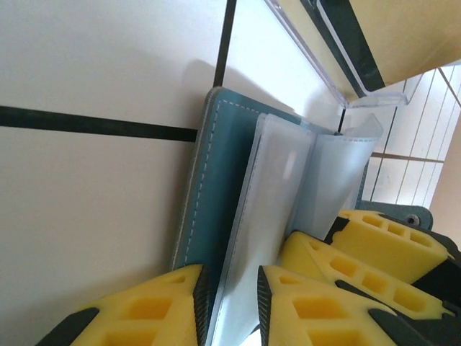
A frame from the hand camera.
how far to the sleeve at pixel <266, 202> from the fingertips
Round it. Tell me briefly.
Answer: The sleeve at pixel <266, 202> lies roughly 3cm from the fingertips.
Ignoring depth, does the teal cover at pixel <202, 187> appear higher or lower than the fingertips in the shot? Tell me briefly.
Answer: In the shot, the teal cover at pixel <202, 187> appears higher than the fingertips.
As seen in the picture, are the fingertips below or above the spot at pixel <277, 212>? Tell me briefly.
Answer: In the picture, the fingertips are below the spot at pixel <277, 212>.
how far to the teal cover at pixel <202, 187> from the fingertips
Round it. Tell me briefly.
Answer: The teal cover at pixel <202, 187> lies roughly 3cm from the fingertips.
